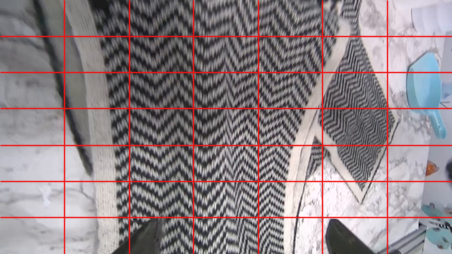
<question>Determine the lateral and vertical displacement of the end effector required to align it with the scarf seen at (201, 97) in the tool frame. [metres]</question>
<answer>0.035 m to the left, 0.030 m up</answer>
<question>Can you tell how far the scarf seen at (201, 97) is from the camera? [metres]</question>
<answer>approx. 0.171 m</answer>
